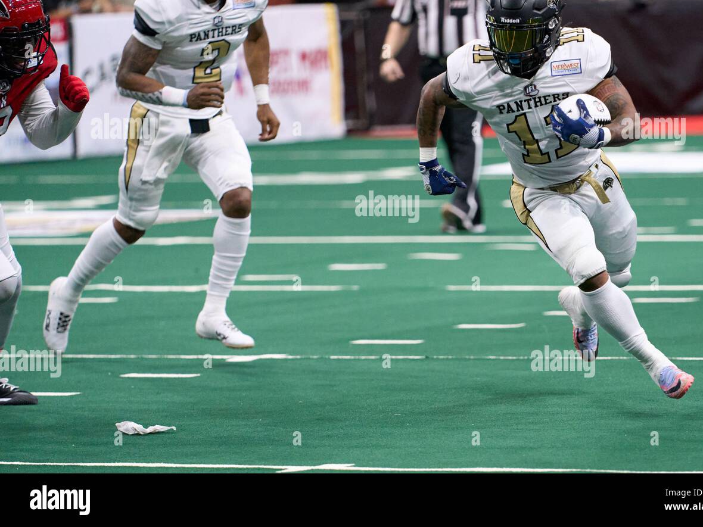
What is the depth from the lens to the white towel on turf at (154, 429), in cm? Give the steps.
Opposite edges: (115, 423), (175, 430)
Real span across the view ~ 25.3 cm
Span in pixels = sqrt((175 - 115)**2 + (430 - 423)**2) = 60 px
Focal length ~ 1550 px
Depth = focal length * real span / span in pixels = 1550 * 25.3 / 60 = 653.6 cm
